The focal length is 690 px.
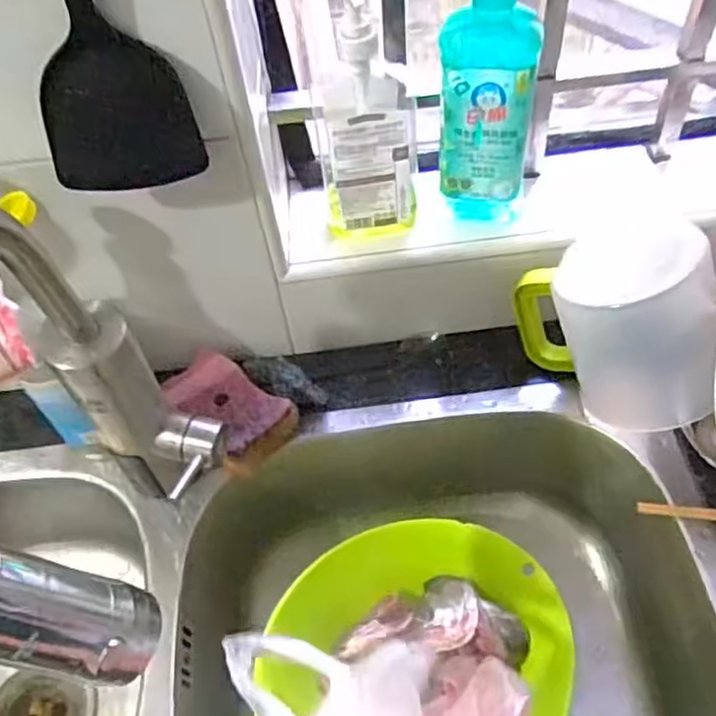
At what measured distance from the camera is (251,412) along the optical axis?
1.960 feet

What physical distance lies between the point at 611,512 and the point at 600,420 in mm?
88

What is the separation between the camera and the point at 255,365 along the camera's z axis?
0.63m

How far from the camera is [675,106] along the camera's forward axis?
625 mm

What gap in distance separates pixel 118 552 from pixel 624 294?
54.9cm

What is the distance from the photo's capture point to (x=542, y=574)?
2.037 feet

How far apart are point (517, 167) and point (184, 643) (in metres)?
0.47

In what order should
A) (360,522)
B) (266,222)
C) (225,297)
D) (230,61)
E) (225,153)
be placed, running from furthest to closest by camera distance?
(360,522) > (225,297) > (266,222) > (225,153) > (230,61)

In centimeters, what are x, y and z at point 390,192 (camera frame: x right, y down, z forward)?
(2.8, -14.0, 59.3)

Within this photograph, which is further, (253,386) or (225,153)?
(253,386)

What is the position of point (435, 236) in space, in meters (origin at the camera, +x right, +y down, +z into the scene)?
(0.069, -0.108, 0.619)

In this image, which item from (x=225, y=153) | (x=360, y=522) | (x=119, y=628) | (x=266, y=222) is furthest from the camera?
(x=360, y=522)

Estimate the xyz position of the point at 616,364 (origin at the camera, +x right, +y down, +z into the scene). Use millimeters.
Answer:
(219, 6, 580)

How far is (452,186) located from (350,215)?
92 millimetres

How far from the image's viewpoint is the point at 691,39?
1.884 ft

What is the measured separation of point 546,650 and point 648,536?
0.440 ft

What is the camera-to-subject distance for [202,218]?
0.55 m

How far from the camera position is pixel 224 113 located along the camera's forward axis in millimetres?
486

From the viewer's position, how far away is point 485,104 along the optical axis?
21.05 inches

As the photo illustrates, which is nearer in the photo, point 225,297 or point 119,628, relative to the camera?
point 119,628

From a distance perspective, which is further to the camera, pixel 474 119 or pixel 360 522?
pixel 360 522

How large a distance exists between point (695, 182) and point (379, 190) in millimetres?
299

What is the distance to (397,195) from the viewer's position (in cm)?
59.3
